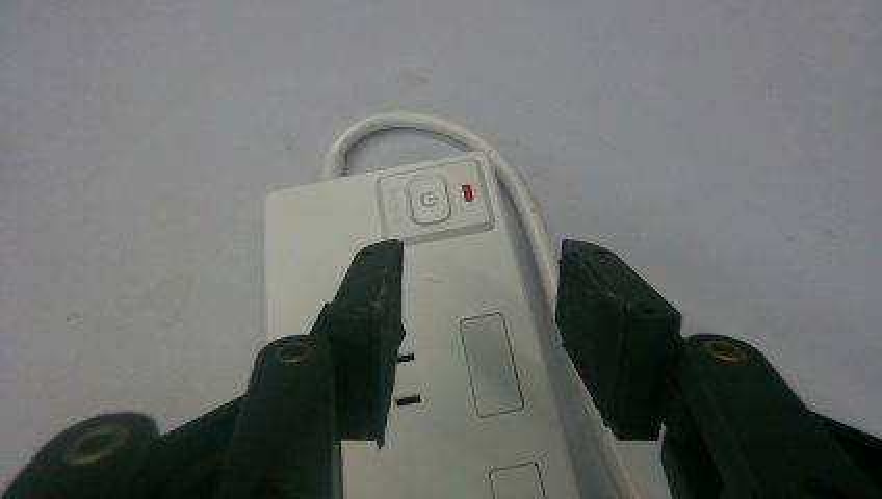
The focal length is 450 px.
Tell me: the power strip at (475, 441) or the power button at (427, 188), which is nearer the camera? Reply in plain English.
The power strip sits closer.
How far should the jaws open to grab the power button at (427, 188)? Measure in centimeters. Reply in plain English.
The power button at (427, 188): about 1.4 cm.
